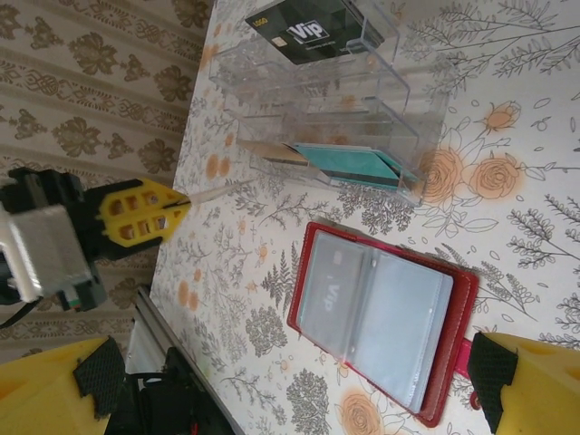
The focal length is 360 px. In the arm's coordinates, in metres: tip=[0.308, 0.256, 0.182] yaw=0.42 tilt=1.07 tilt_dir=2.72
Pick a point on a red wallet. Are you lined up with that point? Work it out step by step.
Red wallet: pixel (466, 281)
Going straight down, the gripper lands at: (525, 329)
Error right in the image ≈ -0.026 m
Error up in the image ≈ 0.029 m
Image right, in the arm's axes = (cos(yaw), sin(yaw)) = (cos(0.42), sin(0.42)) = (0.913, 0.408)
Image up, in the arm's axes = (-sin(yaw), cos(yaw)) = (-0.408, 0.913)
Move = error right · image right + error up · image up = -0.026 · (0.913, 0.408) + 0.029 · (-0.408, 0.913) = (-0.036, 0.016) m
Goal = tip + move = (0.308, 0.256) + (-0.036, 0.016) = (0.272, 0.272) m
Length of the move = √((-0.036)² + 0.016²) = 0.039 m
Lined up (within 0.02 m)? 0.039 ≥ 0.02, so no
